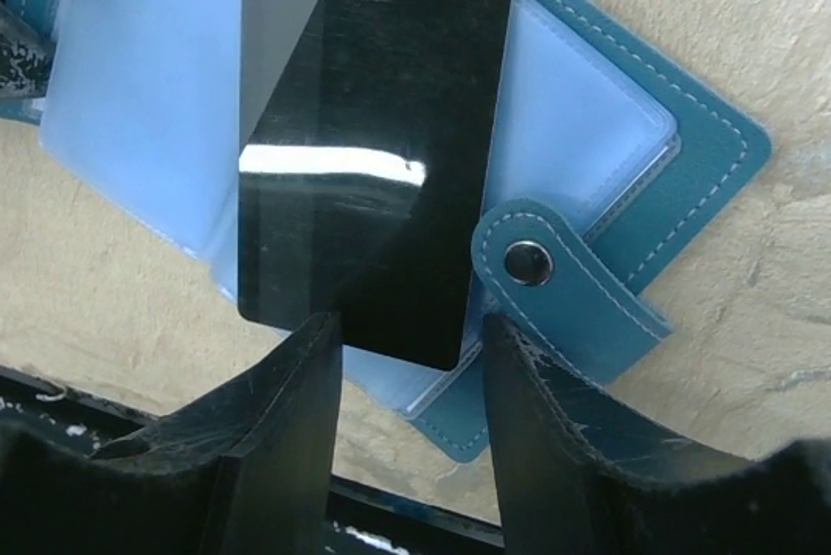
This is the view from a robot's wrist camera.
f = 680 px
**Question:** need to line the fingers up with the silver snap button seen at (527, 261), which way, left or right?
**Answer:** right

